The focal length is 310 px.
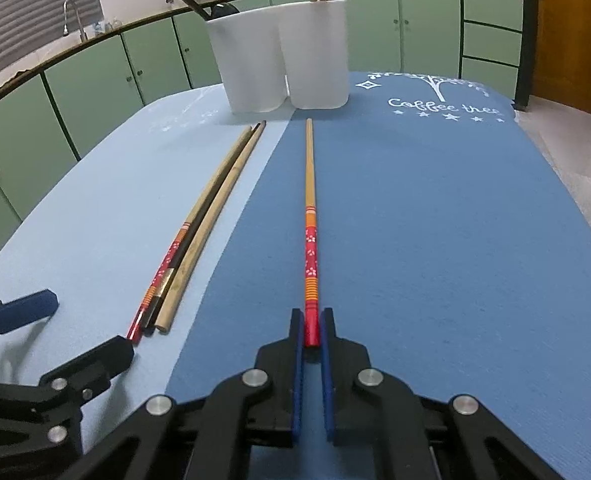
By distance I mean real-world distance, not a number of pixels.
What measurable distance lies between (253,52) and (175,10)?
1872mm

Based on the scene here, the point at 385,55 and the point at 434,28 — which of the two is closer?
the point at 434,28

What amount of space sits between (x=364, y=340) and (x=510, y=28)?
197.4 centimetres

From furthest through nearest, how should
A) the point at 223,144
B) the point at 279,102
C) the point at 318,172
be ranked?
the point at 279,102 > the point at 223,144 > the point at 318,172

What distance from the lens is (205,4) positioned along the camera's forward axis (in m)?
1.655

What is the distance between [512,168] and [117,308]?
29.9 centimetres

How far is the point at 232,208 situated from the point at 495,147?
22.8 cm

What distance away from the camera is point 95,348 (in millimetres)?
111

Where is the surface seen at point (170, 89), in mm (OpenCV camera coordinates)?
(-782, -929, 1630)

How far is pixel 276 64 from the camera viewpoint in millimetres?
298

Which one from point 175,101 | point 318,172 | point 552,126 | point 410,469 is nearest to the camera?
point 410,469

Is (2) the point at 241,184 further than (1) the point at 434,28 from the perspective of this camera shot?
No

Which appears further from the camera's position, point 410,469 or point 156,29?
point 156,29

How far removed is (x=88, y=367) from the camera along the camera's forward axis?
0.103m

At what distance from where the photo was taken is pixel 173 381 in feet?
0.404

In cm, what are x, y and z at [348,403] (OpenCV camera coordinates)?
(1.4, 4.3, 7.3)

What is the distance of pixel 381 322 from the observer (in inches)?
5.10

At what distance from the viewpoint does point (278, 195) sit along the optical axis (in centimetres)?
21.0

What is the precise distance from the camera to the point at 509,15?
104.5 centimetres

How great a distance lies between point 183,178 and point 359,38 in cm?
185.6

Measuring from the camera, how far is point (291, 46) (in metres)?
0.272

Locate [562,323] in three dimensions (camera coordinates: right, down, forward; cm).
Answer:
(13.1, 4.1, 10.4)

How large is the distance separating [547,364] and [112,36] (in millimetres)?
1855
